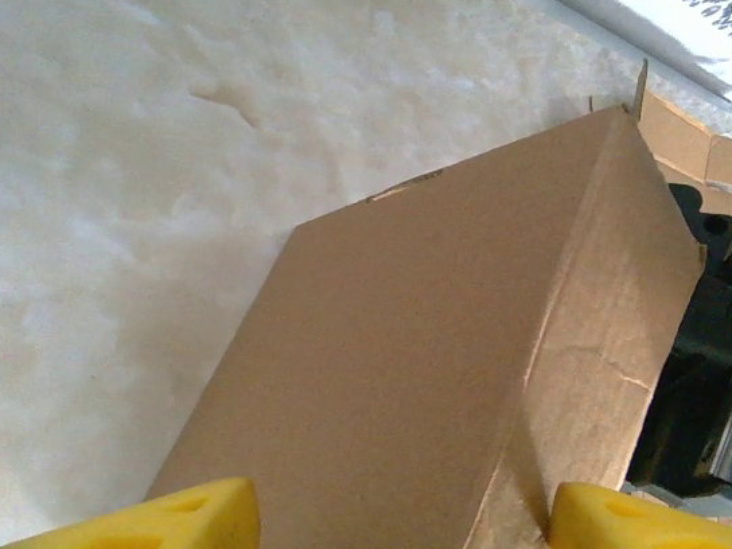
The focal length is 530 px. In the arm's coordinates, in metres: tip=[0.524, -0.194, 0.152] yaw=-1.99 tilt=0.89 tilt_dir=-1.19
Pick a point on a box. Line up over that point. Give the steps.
Box: at (451, 363)
Spot straight below the gripper: (406, 507)
Error right in the image: about 0.010 m
Error up in the image: about 0.025 m
Image right, in the arm's axes = (cos(yaw), sin(yaw)) = (cos(-1.99), sin(-1.99)) = (-0.407, -0.913)
Image up, in the arm's axes = (-sin(yaw), cos(yaw)) = (0.913, -0.407)
Move = error right * image right + error up * image up = 0.010 * (-0.407, -0.913) + 0.025 * (0.913, -0.407) = (0.019, -0.019) m
New position = tip + move = (0.524, -0.194) + (0.019, -0.019) = (0.543, -0.213) m
Distance to move = sqrt(0.019^2 + (-0.019)^2) = 0.027 m
Already lined up (within 0.02 m)? 0.027 >= 0.02, so no
